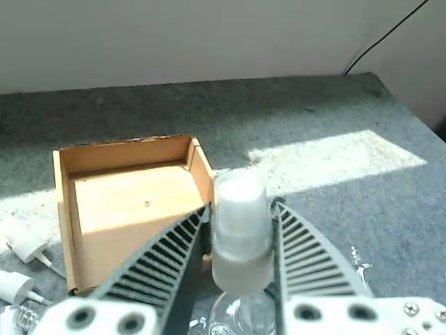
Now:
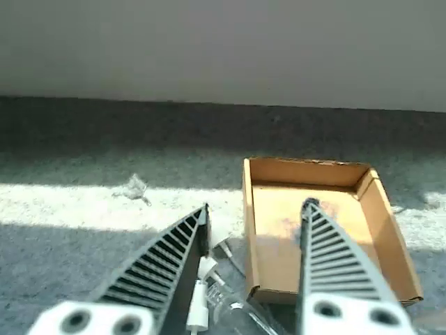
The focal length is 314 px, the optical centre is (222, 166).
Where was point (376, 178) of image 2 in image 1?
[197, 145]
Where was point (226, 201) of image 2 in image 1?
[43, 204]
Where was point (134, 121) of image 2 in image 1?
out of view
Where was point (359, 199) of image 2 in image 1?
[189, 170]
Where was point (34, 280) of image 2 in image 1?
out of view
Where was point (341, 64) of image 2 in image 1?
[153, 37]
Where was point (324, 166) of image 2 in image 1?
[146, 143]
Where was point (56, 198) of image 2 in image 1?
out of view
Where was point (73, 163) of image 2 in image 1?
out of view
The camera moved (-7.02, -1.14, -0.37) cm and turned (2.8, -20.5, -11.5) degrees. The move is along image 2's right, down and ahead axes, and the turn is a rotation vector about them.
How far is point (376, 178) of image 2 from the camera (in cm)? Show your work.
Match in image 1: (197, 145)
Lens distortion: small
With the camera's turn undone = (197, 145) rotated by (-2.8, 20.5, 11.5) degrees = (314, 167)
Disparity in x = 314 - 376 = -62 px
Pixels from centre = 314 - 222 = 92 px
Depth = (focal length * move right - pixels from centre * move ahead) / disparity = (314 * (-7.02) - 92 * (-0.37)) / (-62) = (-2204.28 - (-34.04)) / (-62) = -2170.24 / (-62) = 35.0 cm
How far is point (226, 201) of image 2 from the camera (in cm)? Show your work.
Match in image 1: (43, 204)
Lens distortion: small
With the camera's turn undone = (43, 204) rotated by (-2.8, 20.5, 11.5) degrees = (165, 192)
Disparity in x = 165 - 226 = -61 px
Pixels from centre = 165 - 222 = -57 px
Depth = (focal length * move right - pixels from centre * move ahead) / disparity = (314 * (-7.02) - (-57) * (-0.37)) / (-61) = (-2204.28 - 21.09) / (-61) = -2225.37 / (-61) = 36.5 cm
